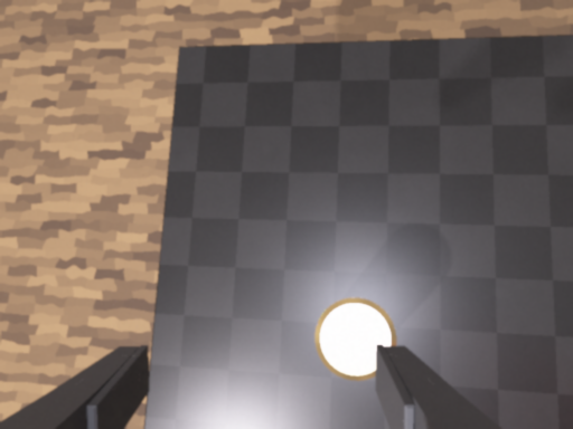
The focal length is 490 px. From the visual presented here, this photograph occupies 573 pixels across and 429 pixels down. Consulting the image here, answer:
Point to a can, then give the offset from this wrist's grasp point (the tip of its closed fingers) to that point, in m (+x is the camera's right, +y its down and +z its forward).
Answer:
(353, 337), offset (0.050, 0.035, 0.173)

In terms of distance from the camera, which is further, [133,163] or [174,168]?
[133,163]

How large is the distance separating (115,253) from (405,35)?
1.025 meters

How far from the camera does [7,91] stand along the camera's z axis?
5.086ft

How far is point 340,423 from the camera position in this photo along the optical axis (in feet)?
1.433

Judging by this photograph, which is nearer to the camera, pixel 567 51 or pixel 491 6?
pixel 567 51

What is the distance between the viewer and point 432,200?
0.459 m

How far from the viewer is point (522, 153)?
45.4 cm

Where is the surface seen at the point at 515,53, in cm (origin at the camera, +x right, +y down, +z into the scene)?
(21.9, -15.4, 47.2)

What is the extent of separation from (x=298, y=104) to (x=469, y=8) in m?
1.112

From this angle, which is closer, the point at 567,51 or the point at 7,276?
the point at 567,51

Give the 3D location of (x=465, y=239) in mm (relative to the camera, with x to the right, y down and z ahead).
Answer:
(162, 23, 449)

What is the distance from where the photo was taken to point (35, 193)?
4.832 feet

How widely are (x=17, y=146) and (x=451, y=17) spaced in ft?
4.381

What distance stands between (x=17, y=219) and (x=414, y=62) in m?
1.359

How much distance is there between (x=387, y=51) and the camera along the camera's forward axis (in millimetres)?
491

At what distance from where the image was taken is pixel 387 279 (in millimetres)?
452

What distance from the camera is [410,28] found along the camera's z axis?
139.0cm
